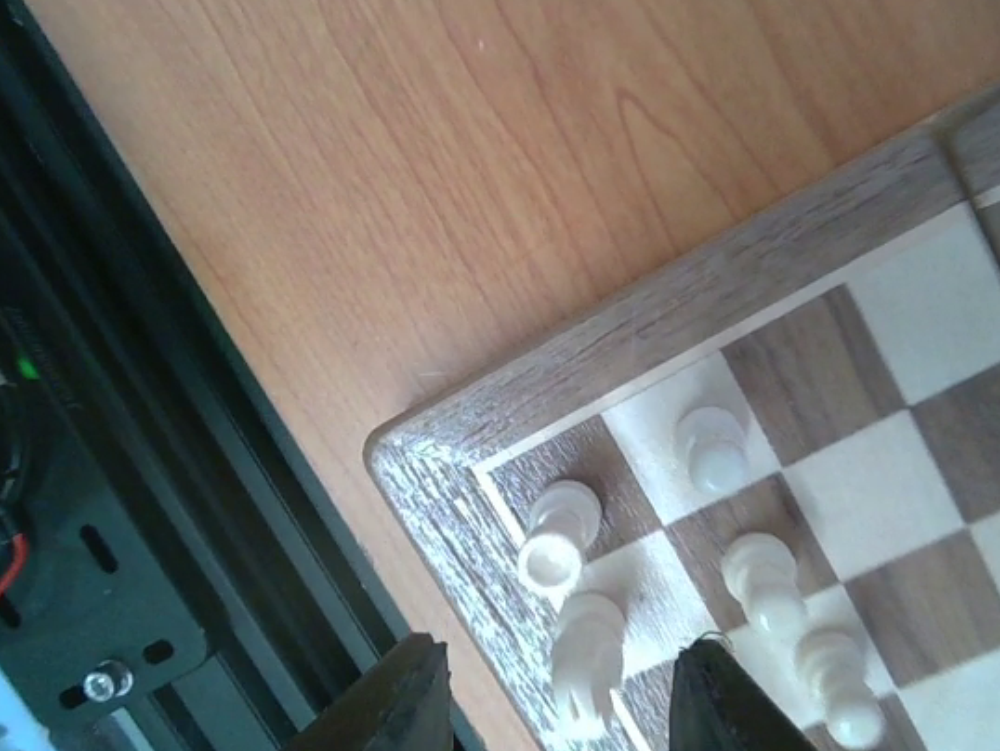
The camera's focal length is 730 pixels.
I'm wondering whether the cream-white pawn near x=831, y=662 is less wide than 2.6 cm. Reply YES or NO. Answer: YES
Checking: how far is the board near x=922, y=333 from my camera right now? Answer: 15.4 cm
how long is the thing, the cream-white pawn near x=831, y=662 Answer: 2.9 cm
